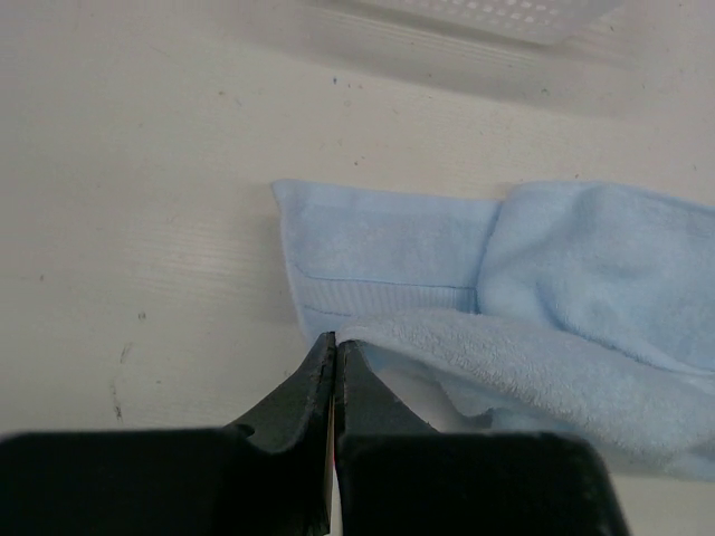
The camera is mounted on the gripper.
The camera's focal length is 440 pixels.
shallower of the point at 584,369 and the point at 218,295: the point at 584,369
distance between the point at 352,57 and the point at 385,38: 3.1cm
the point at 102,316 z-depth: 25.0cm
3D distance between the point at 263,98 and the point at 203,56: 5.0cm
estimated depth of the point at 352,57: 30.7cm
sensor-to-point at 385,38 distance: 31.4cm
